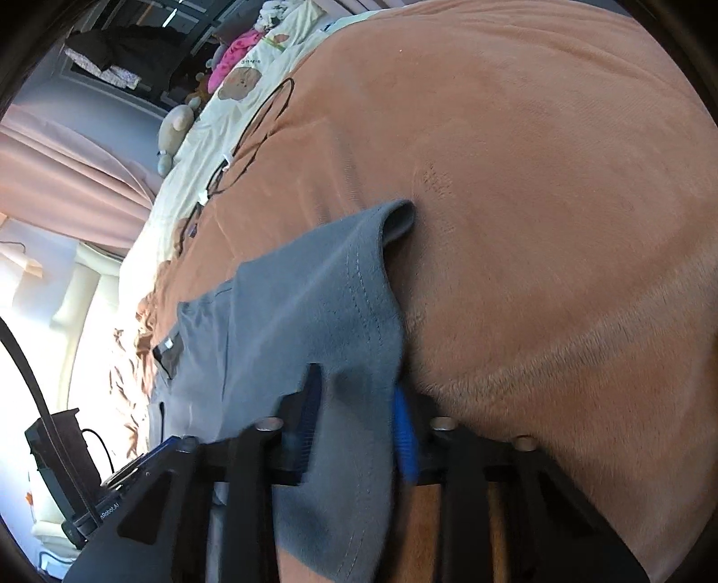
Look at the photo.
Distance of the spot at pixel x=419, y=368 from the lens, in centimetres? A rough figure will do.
11 centimetres
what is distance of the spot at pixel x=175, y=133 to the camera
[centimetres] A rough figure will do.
100 centimetres
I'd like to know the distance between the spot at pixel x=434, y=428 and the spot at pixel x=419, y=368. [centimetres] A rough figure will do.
4 centimetres
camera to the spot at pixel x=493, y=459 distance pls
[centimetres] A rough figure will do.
6 centimetres
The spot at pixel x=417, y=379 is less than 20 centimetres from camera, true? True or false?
True
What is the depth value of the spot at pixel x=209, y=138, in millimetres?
737 millimetres
